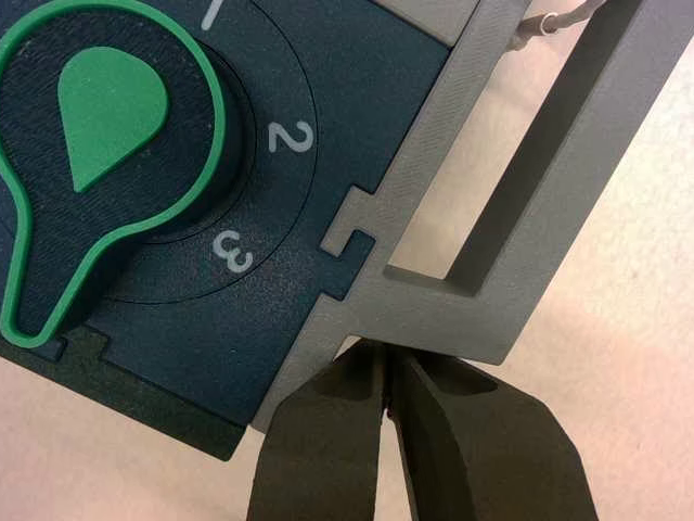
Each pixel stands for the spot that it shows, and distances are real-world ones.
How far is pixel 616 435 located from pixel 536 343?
0.194ft

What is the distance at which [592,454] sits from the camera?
208 mm

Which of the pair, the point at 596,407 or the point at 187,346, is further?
the point at 596,407

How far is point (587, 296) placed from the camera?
0.664 ft

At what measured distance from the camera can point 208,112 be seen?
80 mm

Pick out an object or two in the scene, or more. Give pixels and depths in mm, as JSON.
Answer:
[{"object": "green knob", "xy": [106, 140], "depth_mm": 80}, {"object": "grey end handle", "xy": [538, 206], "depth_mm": 98}]

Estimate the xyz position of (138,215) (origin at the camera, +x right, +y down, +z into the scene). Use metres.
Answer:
(-0.037, -0.008, 0.083)

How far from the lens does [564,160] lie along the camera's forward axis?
9.6 cm

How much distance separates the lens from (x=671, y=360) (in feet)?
0.67

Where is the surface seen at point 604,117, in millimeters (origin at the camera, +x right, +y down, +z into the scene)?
(54, -30, 95)

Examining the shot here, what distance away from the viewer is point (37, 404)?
0.20 meters

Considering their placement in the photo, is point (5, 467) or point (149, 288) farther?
point (5, 467)

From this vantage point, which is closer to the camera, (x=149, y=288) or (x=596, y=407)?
(x=149, y=288)

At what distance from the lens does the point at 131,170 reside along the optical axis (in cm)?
8.2

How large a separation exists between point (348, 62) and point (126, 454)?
0.19 m

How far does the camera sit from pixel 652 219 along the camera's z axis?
0.20 metres

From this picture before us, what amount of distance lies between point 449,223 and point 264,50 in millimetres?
128

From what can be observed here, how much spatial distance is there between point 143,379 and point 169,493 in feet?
0.44
